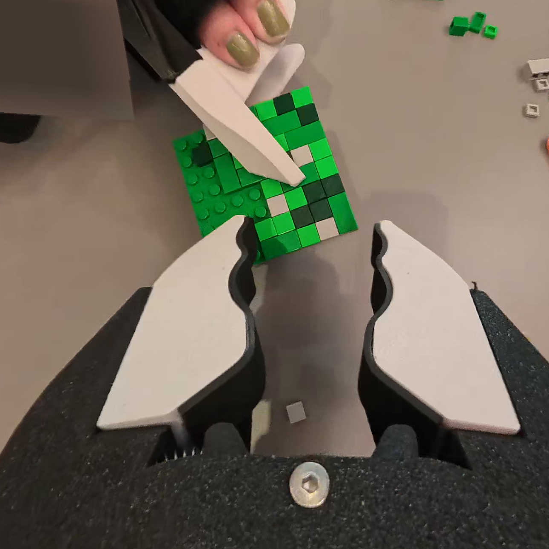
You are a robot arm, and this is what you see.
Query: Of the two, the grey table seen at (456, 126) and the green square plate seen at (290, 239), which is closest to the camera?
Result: the green square plate
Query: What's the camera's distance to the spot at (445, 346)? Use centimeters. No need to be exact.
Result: 7 cm
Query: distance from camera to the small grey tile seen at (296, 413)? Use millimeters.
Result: 174 mm
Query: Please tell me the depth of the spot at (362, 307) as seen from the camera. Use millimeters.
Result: 184 mm
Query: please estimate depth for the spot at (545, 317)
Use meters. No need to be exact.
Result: 0.17 m
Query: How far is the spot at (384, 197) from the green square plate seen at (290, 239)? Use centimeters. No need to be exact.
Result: 9 cm
